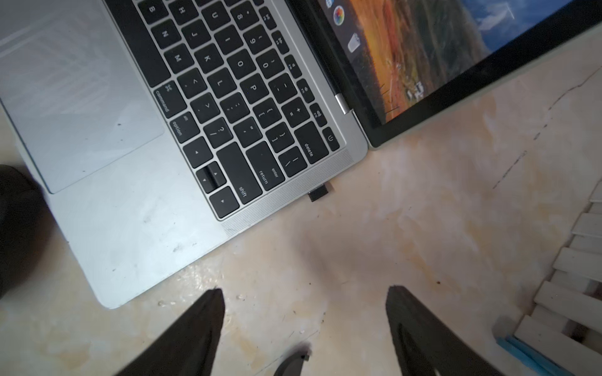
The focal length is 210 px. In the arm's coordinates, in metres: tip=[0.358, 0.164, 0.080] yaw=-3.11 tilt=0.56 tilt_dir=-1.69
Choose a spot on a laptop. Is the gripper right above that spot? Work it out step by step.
Laptop: pixel (187, 112)
Going straight down, the gripper lands at: (295, 265)
Offset right in the image ~ -0.079 m
Offset up in the image ~ 0.102 m
Image right, in the arm's axes = (cos(yaw), sin(yaw)) = (cos(-3.11), sin(-3.11)) = (-1.000, -0.032)
Image up, in the arm's axes = (-sin(yaw), cos(yaw)) = (0.032, -1.000)
Move = offset right * image right + offset up * image up = -0.079 * (-1.000, -0.032) + 0.102 * (0.032, -1.000) = (0.082, -0.099) m
Target = tip + move = (0.358, 0.164) + (0.082, -0.099) = (0.440, 0.065) m
Distance to move = sqrt(0.082**2 + (-0.099)**2) = 0.129 m
Lined up (within 0.02 m)? 0.129 >= 0.02, so no
